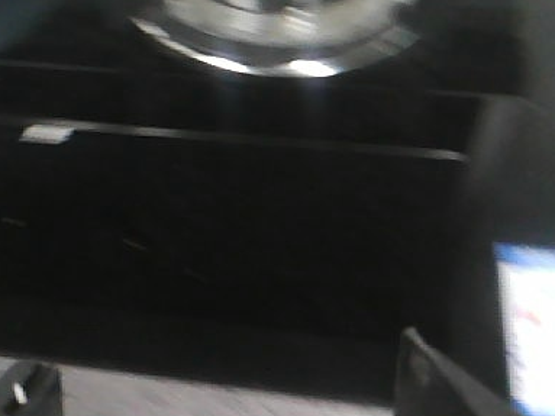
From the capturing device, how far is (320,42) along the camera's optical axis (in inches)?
13.59

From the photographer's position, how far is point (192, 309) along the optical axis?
281 mm

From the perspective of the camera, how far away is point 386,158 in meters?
0.32

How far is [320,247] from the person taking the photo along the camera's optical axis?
0.30 meters

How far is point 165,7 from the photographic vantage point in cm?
36.0

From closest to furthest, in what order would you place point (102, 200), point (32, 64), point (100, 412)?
point (100, 412) < point (102, 200) < point (32, 64)

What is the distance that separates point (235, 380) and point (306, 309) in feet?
0.13

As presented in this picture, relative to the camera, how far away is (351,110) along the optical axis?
33.4cm

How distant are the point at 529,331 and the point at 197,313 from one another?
125mm

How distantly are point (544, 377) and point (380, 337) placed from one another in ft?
0.19

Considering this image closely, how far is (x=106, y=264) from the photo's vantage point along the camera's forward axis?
0.29 metres

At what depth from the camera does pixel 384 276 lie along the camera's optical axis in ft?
0.95

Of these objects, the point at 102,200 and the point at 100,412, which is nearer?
the point at 100,412

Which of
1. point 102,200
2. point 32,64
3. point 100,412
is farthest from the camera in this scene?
point 32,64

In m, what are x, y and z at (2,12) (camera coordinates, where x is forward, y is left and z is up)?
(0.368, 0.145, 0.103)

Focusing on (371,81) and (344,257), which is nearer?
(344,257)

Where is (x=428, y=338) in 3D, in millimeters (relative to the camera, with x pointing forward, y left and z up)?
(276, -56, -49)

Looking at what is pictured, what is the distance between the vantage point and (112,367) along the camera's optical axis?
270 mm

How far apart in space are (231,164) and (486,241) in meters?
0.11

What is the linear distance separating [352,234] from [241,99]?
0.287 feet

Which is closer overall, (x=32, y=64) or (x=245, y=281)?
(x=245, y=281)

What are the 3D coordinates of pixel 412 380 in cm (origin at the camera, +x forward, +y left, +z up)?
(10.7, -2.0, -2.5)

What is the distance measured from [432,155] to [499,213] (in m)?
0.04
